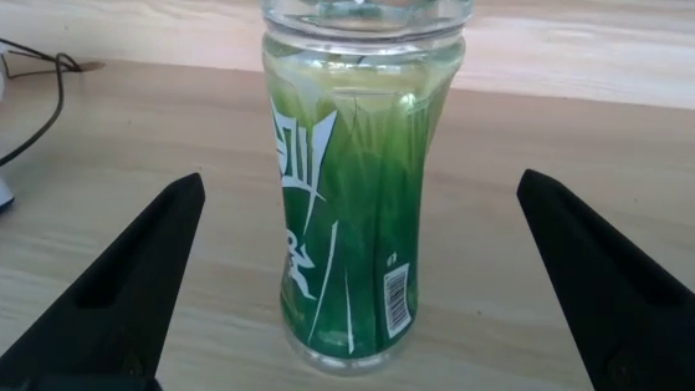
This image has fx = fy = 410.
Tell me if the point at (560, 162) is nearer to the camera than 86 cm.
Yes
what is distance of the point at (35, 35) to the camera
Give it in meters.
Looks like 0.640 m.
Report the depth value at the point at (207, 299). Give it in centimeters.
The depth is 24.7 cm.
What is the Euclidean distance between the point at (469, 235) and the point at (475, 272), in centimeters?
About 3.5 cm.
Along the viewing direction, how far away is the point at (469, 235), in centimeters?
30.0 cm or so.
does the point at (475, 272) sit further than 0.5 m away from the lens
No
